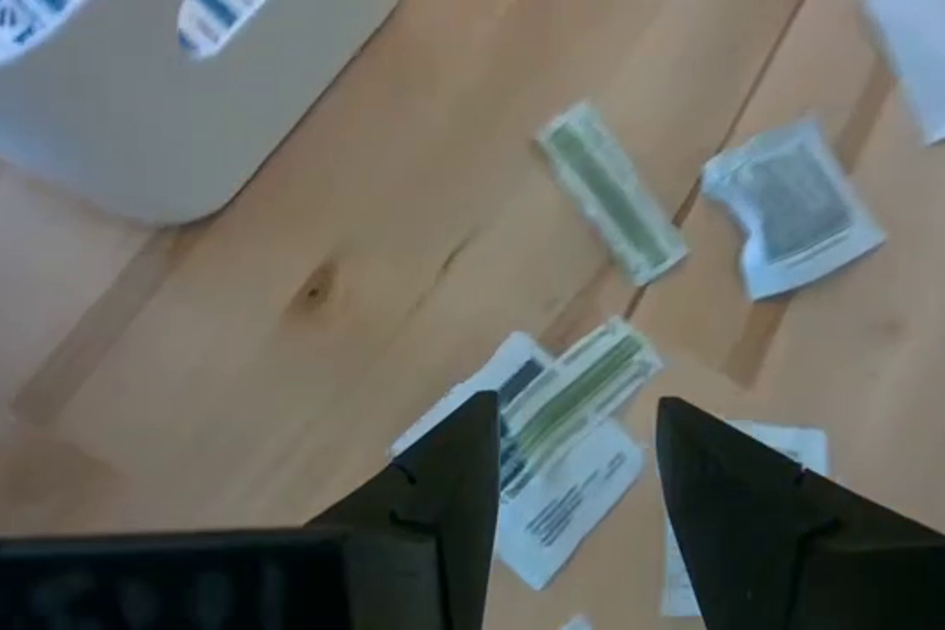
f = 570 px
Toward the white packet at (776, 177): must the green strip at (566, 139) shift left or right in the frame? right
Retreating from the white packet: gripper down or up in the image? down
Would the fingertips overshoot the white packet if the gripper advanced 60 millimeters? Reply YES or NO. NO
